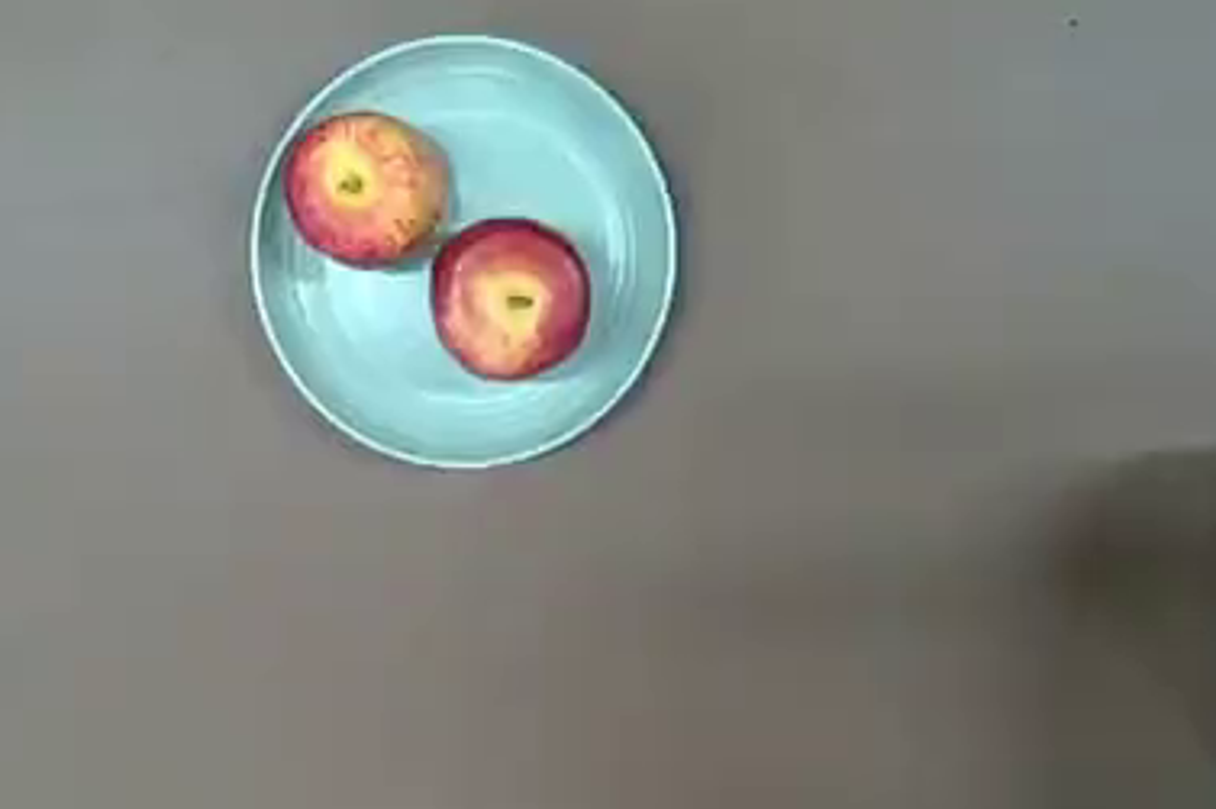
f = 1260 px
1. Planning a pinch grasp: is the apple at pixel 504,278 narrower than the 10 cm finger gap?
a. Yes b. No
a. Yes
